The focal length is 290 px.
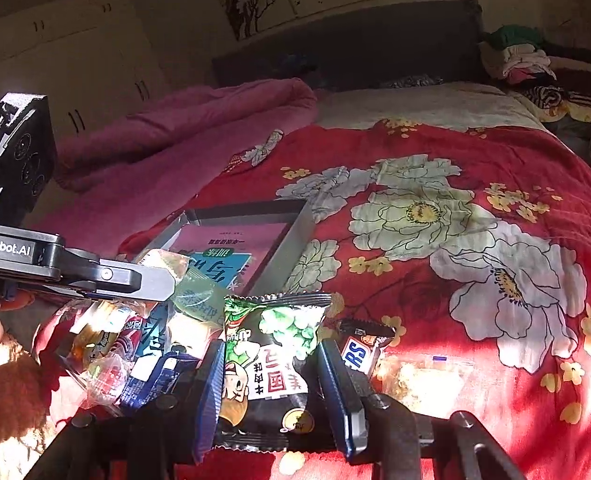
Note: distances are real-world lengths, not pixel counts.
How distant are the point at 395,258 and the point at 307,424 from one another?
187 mm

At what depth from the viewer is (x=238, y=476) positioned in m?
0.130

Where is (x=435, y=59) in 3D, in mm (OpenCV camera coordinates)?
(928, -1202, 1464)

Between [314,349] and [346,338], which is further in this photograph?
[346,338]

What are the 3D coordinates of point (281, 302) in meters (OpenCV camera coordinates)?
(-0.006, 0.026, 0.118)

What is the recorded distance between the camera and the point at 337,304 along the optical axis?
0.749ft

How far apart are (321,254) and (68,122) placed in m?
2.571

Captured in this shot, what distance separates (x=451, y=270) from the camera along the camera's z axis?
20.4cm

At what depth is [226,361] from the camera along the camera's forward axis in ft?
0.337

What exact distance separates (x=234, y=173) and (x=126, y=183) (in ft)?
0.843

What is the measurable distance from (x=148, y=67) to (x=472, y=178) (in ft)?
10.125

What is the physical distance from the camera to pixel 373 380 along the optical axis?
164mm

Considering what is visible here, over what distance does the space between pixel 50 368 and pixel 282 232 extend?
0.379 meters

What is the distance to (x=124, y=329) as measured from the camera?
247mm

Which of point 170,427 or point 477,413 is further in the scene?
point 477,413

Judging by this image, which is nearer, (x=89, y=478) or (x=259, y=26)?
(x=89, y=478)

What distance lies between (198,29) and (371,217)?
2.805m

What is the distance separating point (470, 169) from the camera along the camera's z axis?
361 mm

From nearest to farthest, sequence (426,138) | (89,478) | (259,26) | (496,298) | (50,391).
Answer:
(89,478), (496,298), (50,391), (426,138), (259,26)

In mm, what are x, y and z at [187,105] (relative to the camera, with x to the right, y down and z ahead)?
(-354, -470, 861)

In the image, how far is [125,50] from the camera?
2029 mm

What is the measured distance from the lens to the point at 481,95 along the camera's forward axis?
2.962 ft

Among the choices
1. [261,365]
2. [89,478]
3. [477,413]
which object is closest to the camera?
[89,478]
